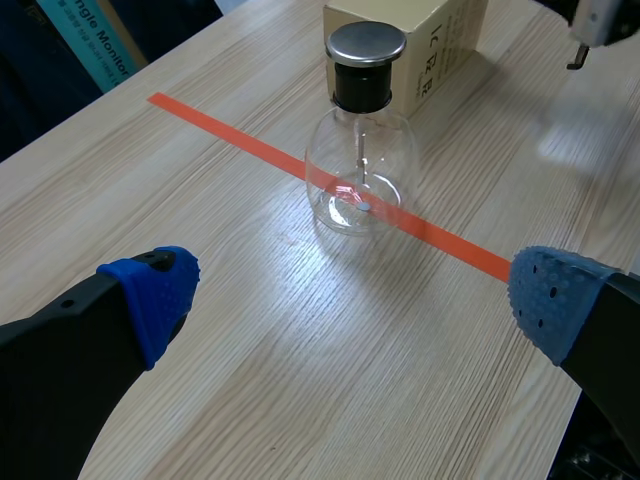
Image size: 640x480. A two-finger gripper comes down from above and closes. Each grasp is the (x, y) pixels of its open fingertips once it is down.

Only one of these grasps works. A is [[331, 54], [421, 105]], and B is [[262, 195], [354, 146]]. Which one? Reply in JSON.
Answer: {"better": "A", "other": "finger_hits_object"}

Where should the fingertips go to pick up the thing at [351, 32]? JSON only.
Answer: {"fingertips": [[316, 104], [412, 63]]}

